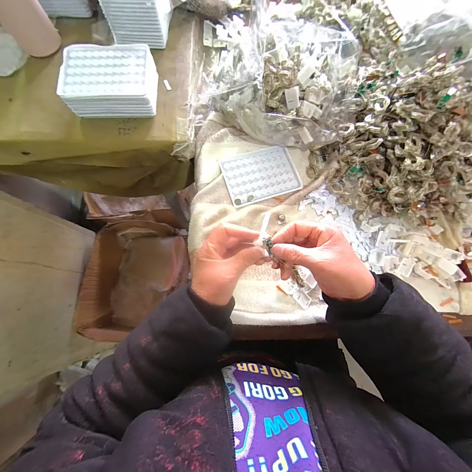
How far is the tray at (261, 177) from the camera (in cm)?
37.8
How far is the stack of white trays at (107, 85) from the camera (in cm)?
35.3
